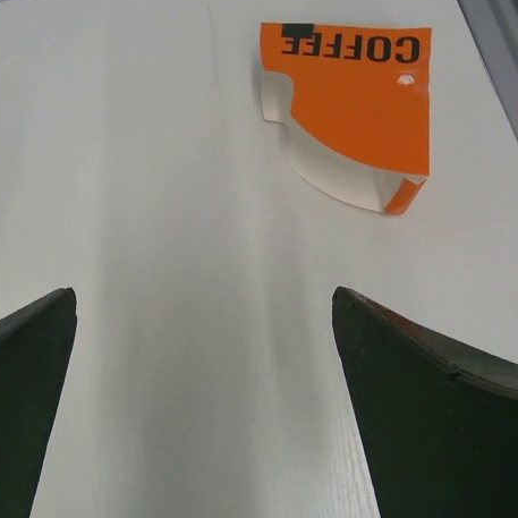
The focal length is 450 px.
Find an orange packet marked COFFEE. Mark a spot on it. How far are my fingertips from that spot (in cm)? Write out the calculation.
Where the fingertips would meet: at (202, 299), depth ≈ 14.9 cm
Orange packet marked COFFEE: at (350, 112), depth ≈ 30.1 cm
Forward = object depth - fingertip depth = 30.1 - 14.9 = 15.2 cm
Right of the fingertips ≈ 10.0 cm
Down from the fingertips ≈ -11.0 cm
Total distance = sqrt(forward^2 + right^2 + down^2) = sqrt(15.2^2 + 10.0^2 + (-11.0)^2) = 21.3 cm
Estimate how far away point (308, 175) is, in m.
0.349
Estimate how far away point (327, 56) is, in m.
0.322
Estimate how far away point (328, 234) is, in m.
0.331
